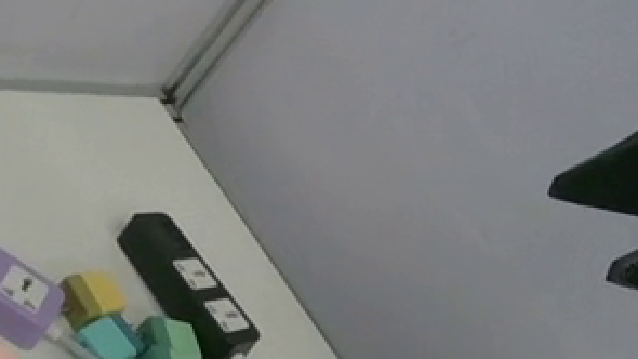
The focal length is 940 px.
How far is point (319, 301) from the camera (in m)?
1.050
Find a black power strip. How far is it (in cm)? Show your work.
Position in the image: (184, 286)
Edge pixels: (132, 219), (237, 354)
Size in the image = √((237 − 132)² + (354 − 219)²) = 171 px
True size ≈ 15.7 cm
Distance from the camera = focal length × true size ÷ size in the image = 940 × 15.7 ÷ 171 = 86.3 cm
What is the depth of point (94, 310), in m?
0.743
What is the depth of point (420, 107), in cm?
95.2
